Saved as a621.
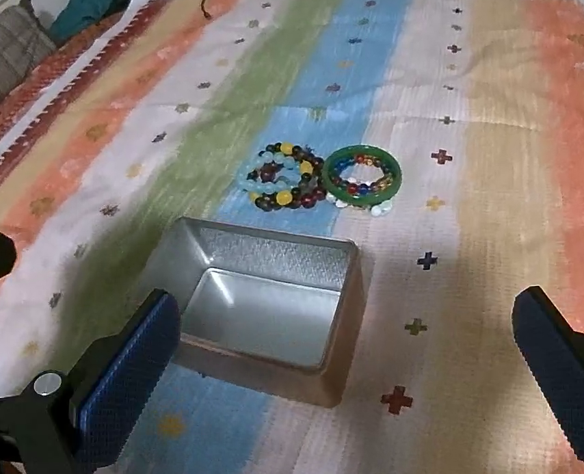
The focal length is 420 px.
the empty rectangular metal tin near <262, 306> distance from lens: 32.3 centimetres.
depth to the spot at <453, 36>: 51.0 centimetres.
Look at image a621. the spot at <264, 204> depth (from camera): 39.2 centimetres.
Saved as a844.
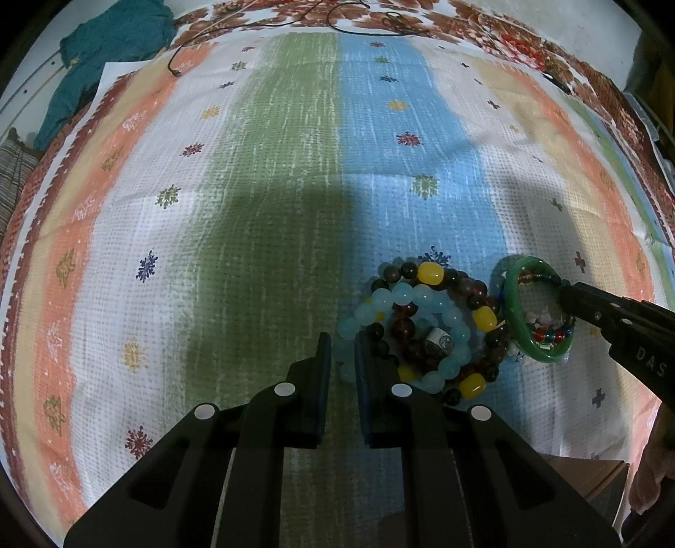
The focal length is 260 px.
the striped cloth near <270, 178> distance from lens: 16.9 centimetres.
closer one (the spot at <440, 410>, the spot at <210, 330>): The spot at <440, 410>.
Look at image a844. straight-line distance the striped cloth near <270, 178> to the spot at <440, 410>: 17.1 centimetres.
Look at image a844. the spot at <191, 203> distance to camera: 15.8 centimetres.
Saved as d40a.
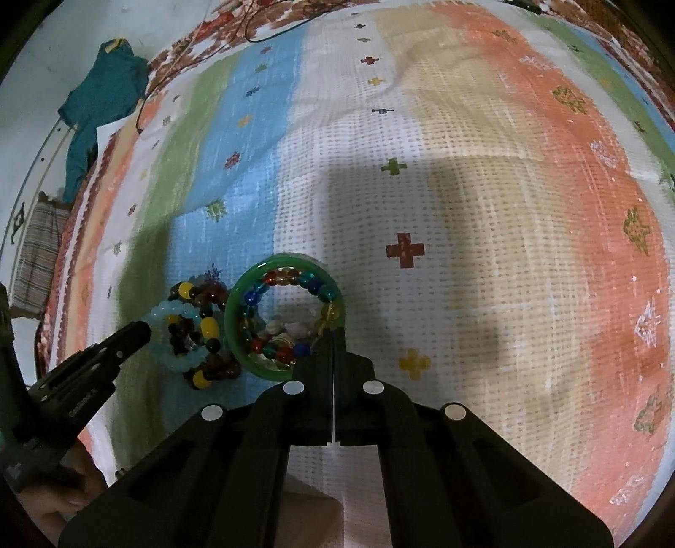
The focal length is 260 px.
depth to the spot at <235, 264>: 17.4 centimetres.
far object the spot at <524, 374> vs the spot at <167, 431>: The spot at <167, 431>.
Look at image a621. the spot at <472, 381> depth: 24.8 centimetres.
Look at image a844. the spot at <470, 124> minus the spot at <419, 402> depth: 13.7 centimetres.
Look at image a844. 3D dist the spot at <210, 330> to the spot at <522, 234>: 21.9 centimetres.
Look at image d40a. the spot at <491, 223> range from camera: 12.6 centimetres.
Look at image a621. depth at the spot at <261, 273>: 33.2 centimetres.
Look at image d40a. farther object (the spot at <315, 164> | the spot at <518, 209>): The spot at <315, 164>.
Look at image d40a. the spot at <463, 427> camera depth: 5.6 centimetres.
